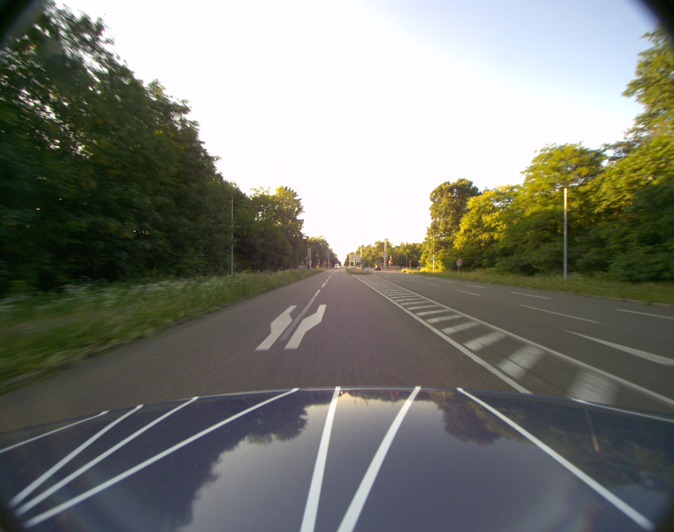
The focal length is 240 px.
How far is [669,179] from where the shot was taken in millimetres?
15339

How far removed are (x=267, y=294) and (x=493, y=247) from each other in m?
47.0

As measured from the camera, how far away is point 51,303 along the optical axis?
8519mm

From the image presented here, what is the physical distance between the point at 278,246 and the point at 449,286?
24257 millimetres

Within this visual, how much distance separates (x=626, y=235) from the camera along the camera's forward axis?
18619 mm

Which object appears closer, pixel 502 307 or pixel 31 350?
pixel 31 350

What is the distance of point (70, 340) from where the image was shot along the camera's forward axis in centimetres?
434

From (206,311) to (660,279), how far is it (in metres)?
25.9

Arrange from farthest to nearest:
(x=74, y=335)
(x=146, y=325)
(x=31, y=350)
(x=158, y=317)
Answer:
1. (x=158, y=317)
2. (x=146, y=325)
3. (x=74, y=335)
4. (x=31, y=350)

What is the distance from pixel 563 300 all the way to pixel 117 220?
22.2m

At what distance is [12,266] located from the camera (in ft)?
29.7

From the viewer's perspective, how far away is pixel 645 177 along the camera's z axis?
17.3m

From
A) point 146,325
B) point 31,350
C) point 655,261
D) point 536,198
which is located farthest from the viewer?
point 536,198

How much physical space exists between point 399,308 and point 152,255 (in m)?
15.0

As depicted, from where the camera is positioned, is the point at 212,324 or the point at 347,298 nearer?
the point at 212,324

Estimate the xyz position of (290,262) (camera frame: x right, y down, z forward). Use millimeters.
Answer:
(-9023, -1228, 44911)

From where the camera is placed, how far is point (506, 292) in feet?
52.0

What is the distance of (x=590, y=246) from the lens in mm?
21180

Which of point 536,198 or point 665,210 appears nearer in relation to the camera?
point 665,210

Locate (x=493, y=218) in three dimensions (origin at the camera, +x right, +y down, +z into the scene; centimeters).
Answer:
(2774, -890, 4241)

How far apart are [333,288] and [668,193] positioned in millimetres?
20009

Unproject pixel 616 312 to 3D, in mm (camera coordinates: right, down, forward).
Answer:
(10643, 1685, 9070)

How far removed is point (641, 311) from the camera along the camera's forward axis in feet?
32.1
